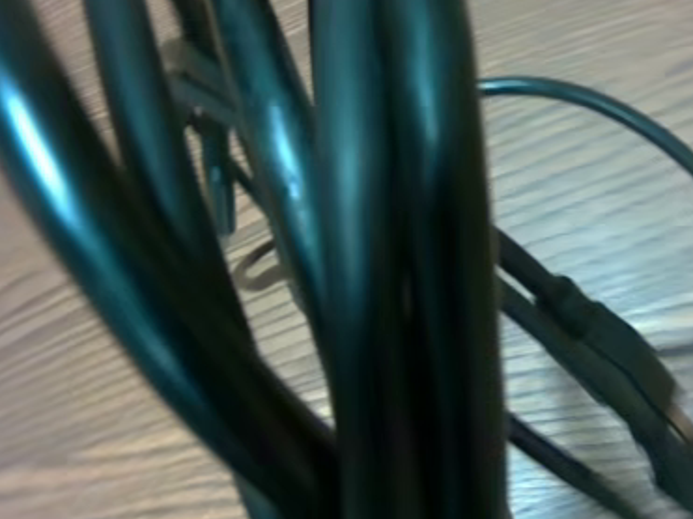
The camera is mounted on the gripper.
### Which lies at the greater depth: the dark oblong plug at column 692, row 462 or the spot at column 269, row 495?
dark oblong plug at column 692, row 462

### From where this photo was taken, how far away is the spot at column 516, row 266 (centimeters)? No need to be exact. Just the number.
29

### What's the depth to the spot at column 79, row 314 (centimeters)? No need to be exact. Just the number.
39

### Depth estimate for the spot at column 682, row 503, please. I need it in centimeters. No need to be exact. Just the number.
24

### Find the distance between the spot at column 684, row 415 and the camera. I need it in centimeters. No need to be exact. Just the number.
25

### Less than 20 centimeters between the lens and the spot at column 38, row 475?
no

